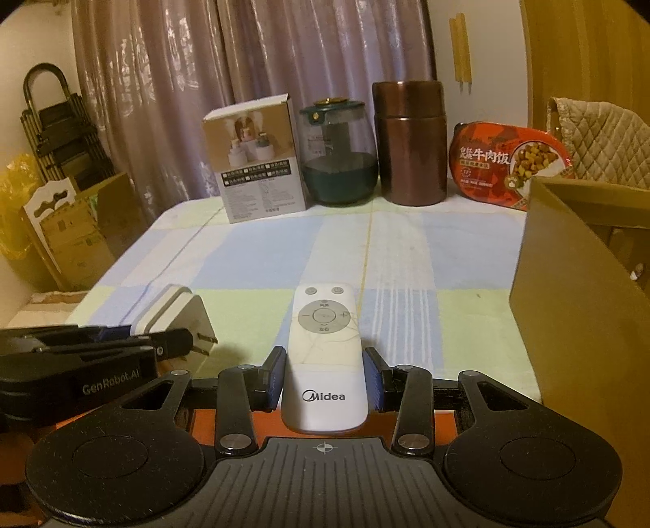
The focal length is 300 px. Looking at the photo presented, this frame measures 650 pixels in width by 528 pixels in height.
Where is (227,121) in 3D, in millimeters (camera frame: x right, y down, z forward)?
(-140, -234, 387)

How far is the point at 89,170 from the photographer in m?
1.31

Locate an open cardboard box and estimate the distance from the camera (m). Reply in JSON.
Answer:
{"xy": [577, 264], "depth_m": 0.131}

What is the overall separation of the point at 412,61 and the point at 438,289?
1209 millimetres

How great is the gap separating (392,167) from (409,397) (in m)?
0.42

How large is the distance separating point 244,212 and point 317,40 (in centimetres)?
103.9

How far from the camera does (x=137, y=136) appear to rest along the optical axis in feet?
4.28

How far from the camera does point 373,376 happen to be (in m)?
0.11

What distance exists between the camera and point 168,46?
1006 millimetres

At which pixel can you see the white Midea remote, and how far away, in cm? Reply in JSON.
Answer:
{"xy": [323, 358], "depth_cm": 13.9}

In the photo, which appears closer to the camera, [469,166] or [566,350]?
[566,350]

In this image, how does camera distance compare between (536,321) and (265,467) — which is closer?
(265,467)

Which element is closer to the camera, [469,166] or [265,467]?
[265,467]

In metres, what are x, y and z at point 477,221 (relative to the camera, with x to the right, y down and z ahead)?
(0.218, -0.085, 0.387)

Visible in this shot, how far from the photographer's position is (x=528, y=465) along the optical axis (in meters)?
0.04

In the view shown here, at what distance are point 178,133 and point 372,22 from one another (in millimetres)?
1065

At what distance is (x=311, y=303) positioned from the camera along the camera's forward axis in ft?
0.57

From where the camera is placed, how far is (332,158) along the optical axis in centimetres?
42.8

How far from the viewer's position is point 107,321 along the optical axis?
0.33 metres
